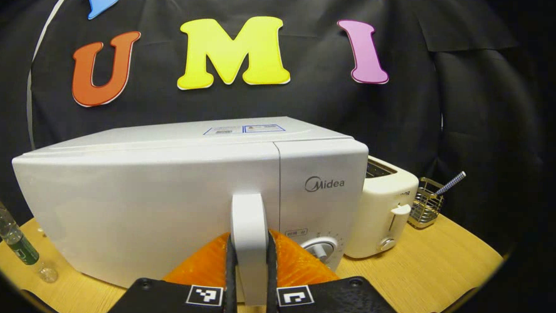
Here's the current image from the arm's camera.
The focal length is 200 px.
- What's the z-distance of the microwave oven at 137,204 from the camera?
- 4.6 inches.
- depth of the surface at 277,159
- 5.1 inches.
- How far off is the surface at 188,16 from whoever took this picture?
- 18.0 inches.
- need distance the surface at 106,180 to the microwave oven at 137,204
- 1.3 inches.
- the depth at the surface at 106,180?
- 4.2 inches.
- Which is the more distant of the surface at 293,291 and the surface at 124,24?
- The surface at 124,24.
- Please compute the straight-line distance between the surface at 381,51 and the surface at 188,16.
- 27.8 inches.
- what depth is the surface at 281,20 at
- 20.9 inches.
